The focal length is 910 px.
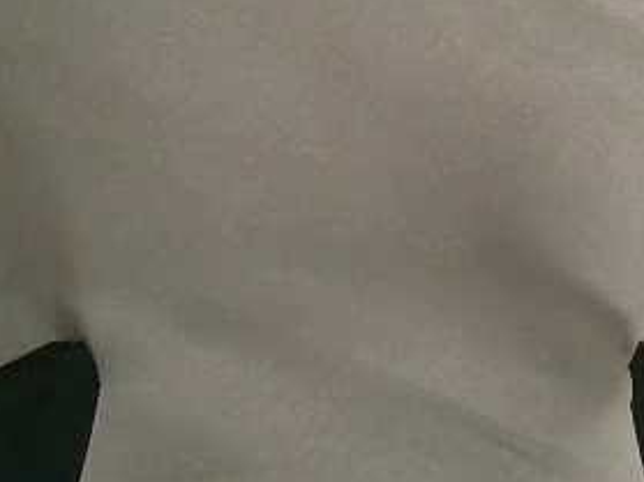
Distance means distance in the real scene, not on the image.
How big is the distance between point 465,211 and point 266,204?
0.098 ft

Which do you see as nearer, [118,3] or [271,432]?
[118,3]

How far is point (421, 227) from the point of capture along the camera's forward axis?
138 millimetres

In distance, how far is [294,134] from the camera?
0.434 feet

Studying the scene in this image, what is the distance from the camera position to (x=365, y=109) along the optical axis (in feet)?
0.429

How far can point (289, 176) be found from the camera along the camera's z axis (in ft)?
0.442

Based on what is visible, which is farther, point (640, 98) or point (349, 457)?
point (349, 457)

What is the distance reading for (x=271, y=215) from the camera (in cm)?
13.7

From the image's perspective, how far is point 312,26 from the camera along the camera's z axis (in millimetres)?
126

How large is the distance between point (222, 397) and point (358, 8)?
0.067 metres

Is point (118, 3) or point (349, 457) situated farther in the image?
point (349, 457)

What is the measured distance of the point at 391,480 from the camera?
157 mm

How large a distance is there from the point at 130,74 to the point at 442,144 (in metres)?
0.045

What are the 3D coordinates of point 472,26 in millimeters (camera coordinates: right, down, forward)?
(21, -30, 126)

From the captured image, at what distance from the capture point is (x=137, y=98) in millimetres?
130

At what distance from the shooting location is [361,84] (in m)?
0.129

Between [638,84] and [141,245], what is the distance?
0.078m

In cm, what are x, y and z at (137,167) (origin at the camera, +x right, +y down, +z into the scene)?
(-2.7, -1.1, 13.4)

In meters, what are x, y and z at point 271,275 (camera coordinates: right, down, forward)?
(-0.008, 0.005, 0.141)

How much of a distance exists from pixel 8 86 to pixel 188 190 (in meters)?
0.028

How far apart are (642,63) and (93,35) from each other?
77mm
